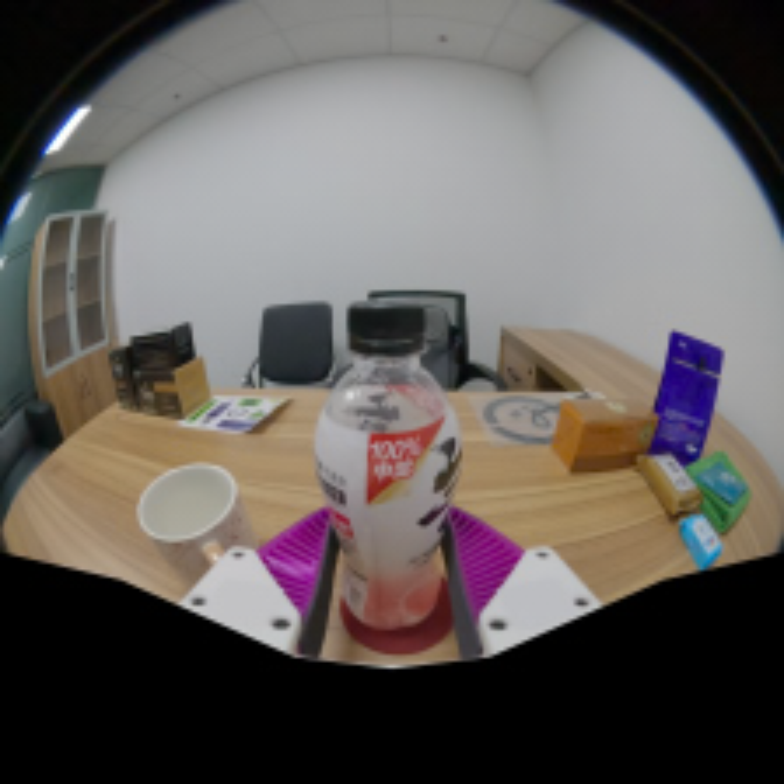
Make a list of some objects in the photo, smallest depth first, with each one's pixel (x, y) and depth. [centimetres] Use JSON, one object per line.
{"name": "white mug", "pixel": [197, 512], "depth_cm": 21.4}
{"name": "wooden box", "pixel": [593, 435], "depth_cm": 30.8}
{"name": "black organizer box", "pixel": [173, 348], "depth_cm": 43.5}
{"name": "wooden box", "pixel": [176, 393], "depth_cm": 45.2}
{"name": "wooden cabinet", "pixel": [523, 369], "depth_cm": 102.3}
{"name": "black office chair", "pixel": [446, 355], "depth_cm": 113.5}
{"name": "black office chair", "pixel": [295, 341], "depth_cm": 138.6}

